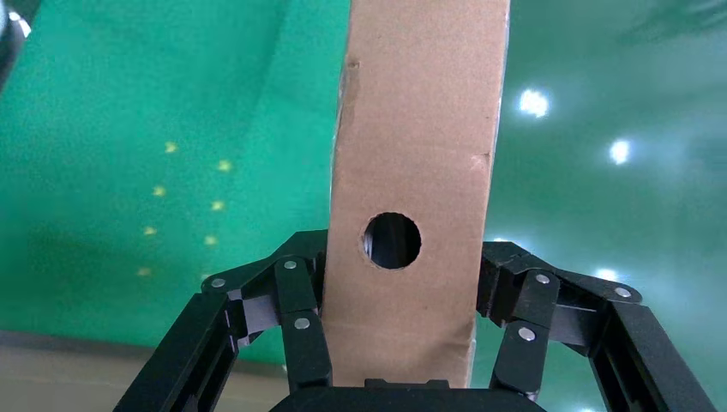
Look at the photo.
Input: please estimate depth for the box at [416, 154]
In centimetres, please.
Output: 11.5 centimetres
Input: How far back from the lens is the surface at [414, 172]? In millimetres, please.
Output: 115 millimetres
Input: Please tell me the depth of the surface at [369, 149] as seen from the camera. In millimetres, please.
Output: 116 millimetres
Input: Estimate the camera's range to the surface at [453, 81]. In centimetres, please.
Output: 11.3 centimetres
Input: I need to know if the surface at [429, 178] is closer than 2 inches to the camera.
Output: no
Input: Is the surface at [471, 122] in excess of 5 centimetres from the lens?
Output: yes
